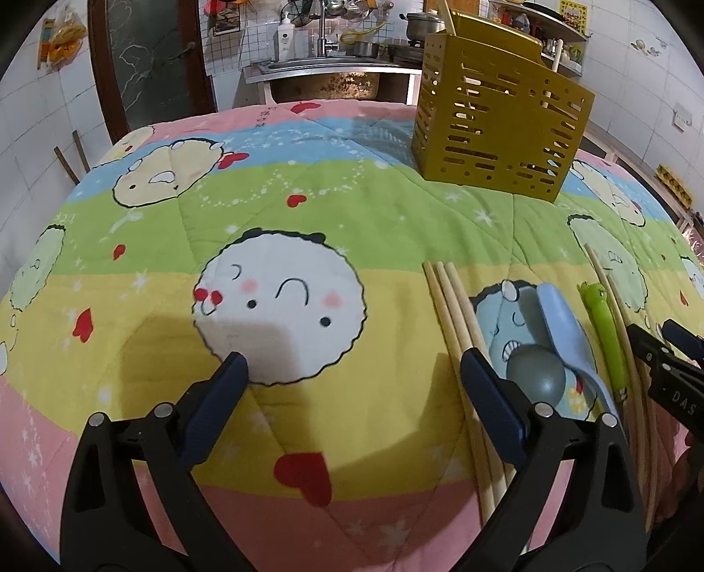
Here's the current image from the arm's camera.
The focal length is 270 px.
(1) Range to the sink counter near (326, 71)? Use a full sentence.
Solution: Looking through the camera, the sink counter near (326, 71) is about 715 mm away.
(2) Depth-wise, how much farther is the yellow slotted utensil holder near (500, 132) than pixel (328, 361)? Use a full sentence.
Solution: The front-to-back separation from pixel (328, 361) back to the yellow slotted utensil holder near (500, 132) is 58 mm.
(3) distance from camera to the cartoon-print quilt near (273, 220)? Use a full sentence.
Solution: The distance from the camera to the cartoon-print quilt near (273, 220) is 173 mm.
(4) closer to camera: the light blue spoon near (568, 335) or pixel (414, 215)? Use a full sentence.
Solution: Between pixel (414, 215) and the light blue spoon near (568, 335), the nearer to the camera turns out to be the light blue spoon near (568, 335).
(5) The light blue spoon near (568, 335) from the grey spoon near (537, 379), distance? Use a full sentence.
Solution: Measured in 3D, the distance from the light blue spoon near (568, 335) to the grey spoon near (537, 379) is 35 mm.
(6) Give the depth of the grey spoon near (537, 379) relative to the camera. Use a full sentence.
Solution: The grey spoon near (537, 379) sits 107 mm from the camera.
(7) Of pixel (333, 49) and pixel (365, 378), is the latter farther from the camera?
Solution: No.
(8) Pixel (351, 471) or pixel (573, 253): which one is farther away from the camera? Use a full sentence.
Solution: Given pixel (351, 471) and pixel (573, 253), the farther one from the lens is pixel (573, 253).
